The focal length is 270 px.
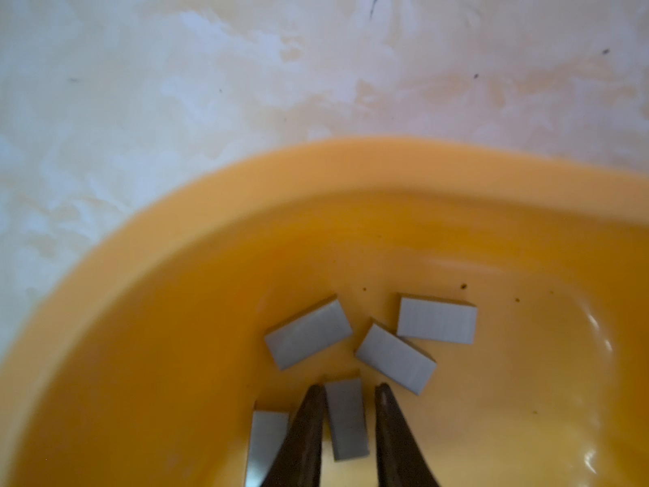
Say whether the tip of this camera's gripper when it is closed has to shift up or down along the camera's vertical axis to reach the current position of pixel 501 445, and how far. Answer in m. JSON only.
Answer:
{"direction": "down", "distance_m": 0.021}

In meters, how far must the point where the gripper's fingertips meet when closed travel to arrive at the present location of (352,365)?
0.011

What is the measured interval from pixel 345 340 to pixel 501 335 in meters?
0.057

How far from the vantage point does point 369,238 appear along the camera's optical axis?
0.092 m

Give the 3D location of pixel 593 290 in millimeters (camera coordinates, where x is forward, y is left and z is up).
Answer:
(90, -98, -16)

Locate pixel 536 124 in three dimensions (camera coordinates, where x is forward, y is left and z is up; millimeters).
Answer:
(93, -78, 41)

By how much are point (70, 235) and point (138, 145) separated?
0.118 ft

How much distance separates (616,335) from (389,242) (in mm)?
90

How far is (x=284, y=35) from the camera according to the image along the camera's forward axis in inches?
3.65

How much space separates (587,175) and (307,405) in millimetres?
125

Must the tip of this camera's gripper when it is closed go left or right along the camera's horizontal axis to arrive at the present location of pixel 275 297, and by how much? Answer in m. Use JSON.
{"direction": "left", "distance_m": 0.024}

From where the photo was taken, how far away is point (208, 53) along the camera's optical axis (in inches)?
3.69

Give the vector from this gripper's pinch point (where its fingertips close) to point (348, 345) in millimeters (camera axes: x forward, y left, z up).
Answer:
(1, -1, 17)

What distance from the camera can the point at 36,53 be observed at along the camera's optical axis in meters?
0.095

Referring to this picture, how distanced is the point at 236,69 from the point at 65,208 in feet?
0.234

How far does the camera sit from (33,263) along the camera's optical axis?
100mm

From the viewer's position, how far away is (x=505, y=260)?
9.1 cm

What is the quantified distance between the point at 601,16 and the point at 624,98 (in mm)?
29

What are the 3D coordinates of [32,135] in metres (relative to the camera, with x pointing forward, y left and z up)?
(0.097, 0.093, 0.033)

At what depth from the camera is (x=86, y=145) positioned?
0.317 feet

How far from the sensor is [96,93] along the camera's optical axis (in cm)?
9.5

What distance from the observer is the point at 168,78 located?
95mm
